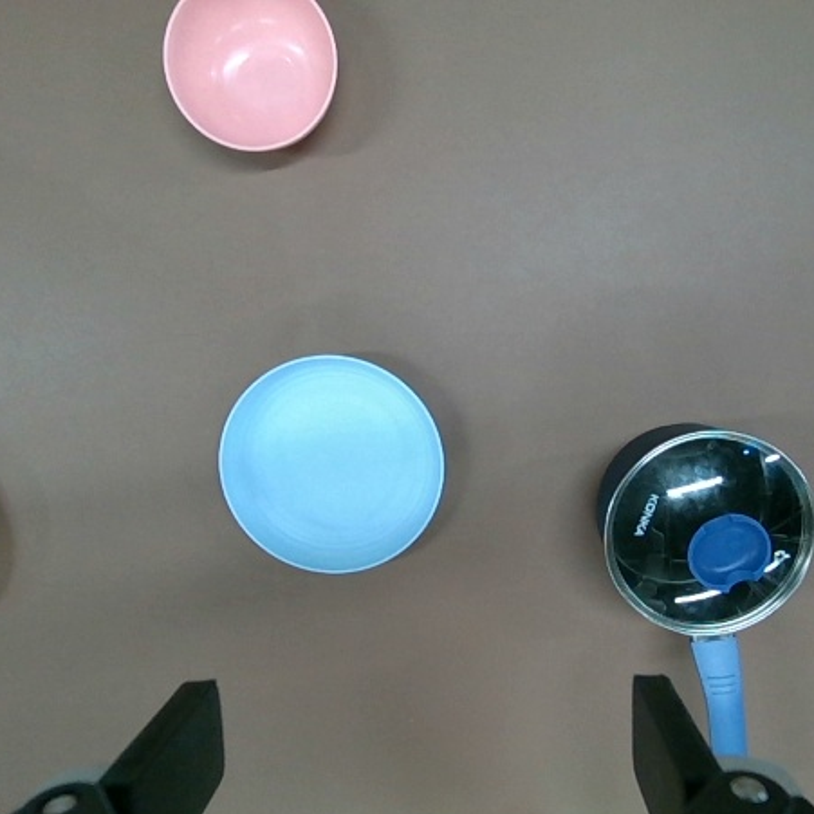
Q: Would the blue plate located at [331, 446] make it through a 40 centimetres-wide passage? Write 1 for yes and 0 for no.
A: 1
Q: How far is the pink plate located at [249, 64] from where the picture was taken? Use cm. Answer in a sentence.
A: From the look of it, the pink plate located at [249, 64] is 58.6 centimetres from the camera.
